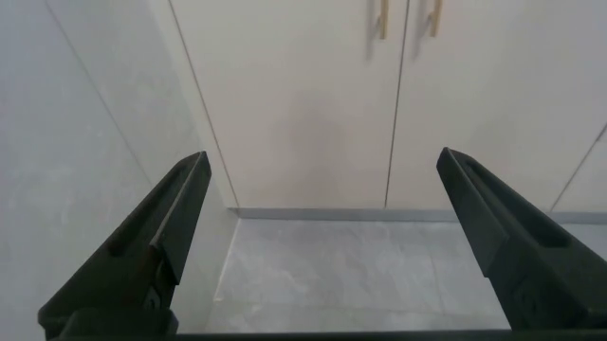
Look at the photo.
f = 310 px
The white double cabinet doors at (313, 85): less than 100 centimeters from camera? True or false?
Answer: true
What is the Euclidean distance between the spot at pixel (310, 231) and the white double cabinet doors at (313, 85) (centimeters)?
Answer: 46.2 centimeters
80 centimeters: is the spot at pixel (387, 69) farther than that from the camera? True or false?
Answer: false
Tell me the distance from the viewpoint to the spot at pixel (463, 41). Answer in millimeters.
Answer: 538 millimeters
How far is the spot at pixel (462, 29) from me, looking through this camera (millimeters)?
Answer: 525 millimeters
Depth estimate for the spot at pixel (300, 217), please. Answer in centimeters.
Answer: 94.5 centimeters
